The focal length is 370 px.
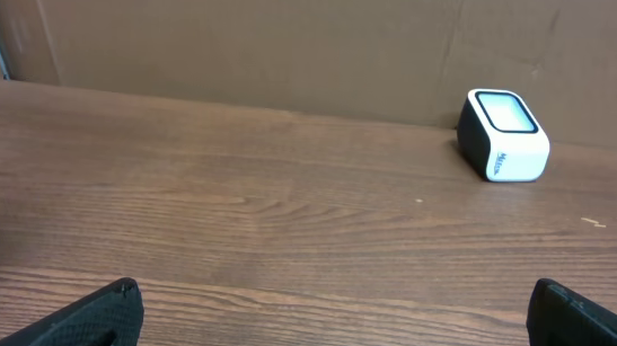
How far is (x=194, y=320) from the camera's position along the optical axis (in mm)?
279

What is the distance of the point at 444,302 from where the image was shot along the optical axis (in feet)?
1.005

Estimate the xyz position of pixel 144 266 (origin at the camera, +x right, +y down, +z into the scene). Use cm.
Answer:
(-13.8, 7.9, 31.8)

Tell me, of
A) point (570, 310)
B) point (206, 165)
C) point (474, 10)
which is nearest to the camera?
point (570, 310)

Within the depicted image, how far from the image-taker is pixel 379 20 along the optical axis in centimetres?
54.3

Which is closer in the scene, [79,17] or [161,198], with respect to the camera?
[161,198]

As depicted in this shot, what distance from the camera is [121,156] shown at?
461 millimetres

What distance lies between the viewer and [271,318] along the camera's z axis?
284 millimetres

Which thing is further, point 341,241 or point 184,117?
point 184,117

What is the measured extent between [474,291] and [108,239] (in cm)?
33.2

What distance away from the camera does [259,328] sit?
0.276 m

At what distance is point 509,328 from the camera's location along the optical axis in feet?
0.940

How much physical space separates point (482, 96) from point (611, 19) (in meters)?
0.230

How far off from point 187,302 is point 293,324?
85mm

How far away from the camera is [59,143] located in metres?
0.476

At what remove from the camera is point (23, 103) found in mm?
565

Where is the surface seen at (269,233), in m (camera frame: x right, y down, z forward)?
(-0.038, 0.060, 0.364)

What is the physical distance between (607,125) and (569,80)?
0.381ft

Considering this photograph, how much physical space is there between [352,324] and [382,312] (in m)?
0.028

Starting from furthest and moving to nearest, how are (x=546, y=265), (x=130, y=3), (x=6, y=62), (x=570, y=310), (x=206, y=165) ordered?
1. (x=6, y=62)
2. (x=130, y=3)
3. (x=206, y=165)
4. (x=546, y=265)
5. (x=570, y=310)

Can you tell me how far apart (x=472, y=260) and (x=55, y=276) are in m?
0.366

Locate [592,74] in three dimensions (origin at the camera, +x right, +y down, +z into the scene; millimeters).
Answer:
(448, -155, 546)

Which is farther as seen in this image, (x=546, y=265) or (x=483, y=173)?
(x=483, y=173)
